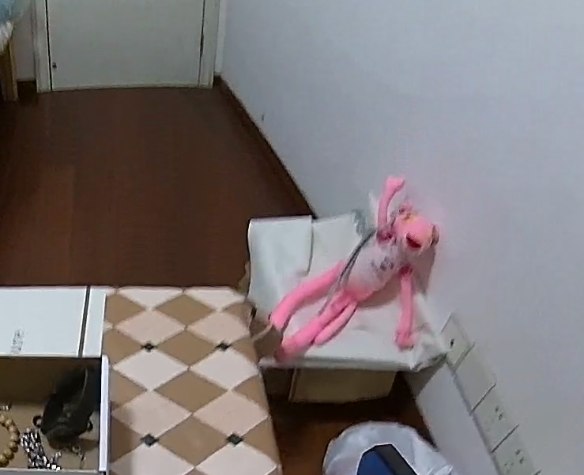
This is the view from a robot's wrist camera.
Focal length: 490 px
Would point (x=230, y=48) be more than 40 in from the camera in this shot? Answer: yep
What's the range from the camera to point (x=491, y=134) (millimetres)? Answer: 798 mm
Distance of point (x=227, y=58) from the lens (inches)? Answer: 92.8 in
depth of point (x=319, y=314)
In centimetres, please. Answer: 97.1 cm
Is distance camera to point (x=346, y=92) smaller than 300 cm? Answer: yep
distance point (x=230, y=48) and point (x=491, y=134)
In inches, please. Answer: 71.4 in
